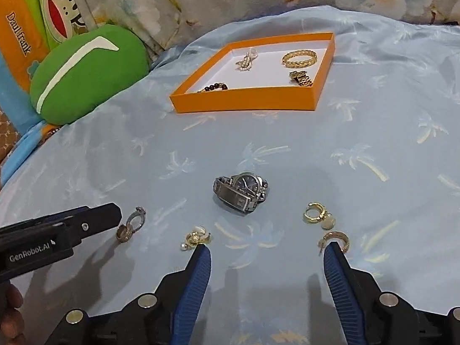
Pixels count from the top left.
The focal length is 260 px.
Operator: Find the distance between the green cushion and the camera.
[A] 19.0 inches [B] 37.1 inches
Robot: A
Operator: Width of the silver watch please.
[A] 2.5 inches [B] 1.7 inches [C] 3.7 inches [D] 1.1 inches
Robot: B
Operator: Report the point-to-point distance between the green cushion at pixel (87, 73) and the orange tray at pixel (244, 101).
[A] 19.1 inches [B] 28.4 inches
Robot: A
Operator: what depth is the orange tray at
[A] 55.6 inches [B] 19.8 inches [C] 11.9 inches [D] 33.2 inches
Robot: C
